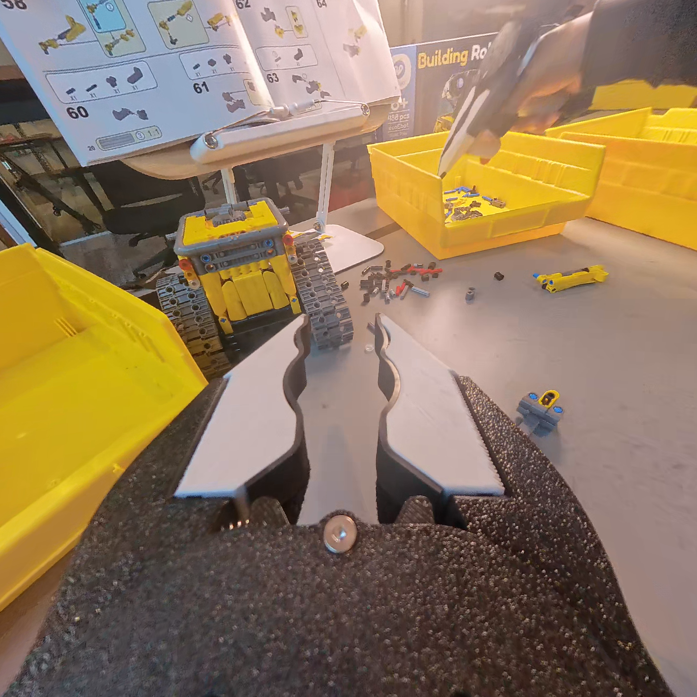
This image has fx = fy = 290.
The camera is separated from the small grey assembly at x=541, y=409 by 7.5in.
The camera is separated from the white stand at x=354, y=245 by 17.8in.
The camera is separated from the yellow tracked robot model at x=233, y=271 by 9.3in.
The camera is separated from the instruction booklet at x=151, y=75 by 9.4in.
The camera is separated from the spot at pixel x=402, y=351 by 4.3in.
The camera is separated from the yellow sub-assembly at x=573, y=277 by 12.2in.
